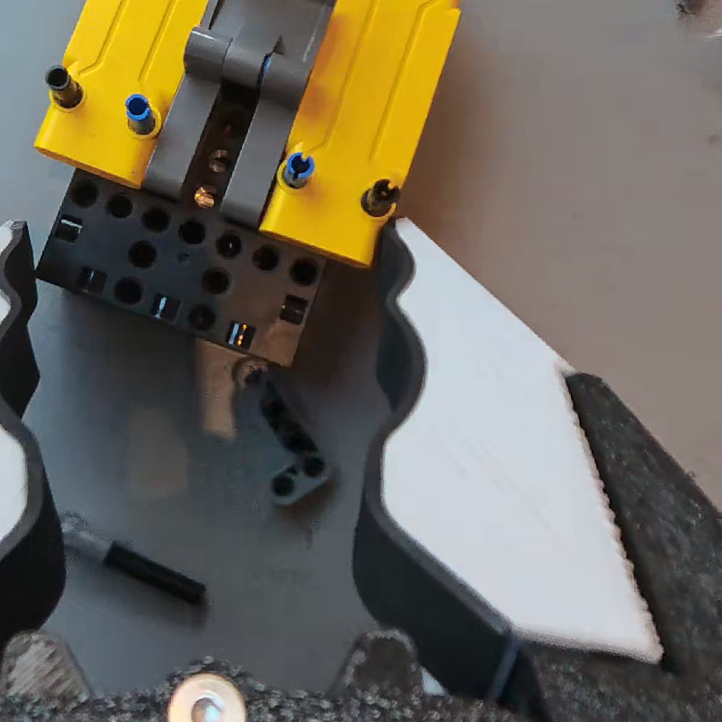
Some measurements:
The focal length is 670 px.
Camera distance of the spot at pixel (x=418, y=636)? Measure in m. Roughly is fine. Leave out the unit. 0.08
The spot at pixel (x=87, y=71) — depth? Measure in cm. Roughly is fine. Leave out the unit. 12
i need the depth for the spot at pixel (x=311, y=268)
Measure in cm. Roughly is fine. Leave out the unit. 14
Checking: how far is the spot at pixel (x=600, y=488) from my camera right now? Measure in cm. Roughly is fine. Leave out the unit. 9
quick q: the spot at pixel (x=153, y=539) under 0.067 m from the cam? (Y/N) N
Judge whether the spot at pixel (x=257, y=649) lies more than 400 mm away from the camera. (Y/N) N
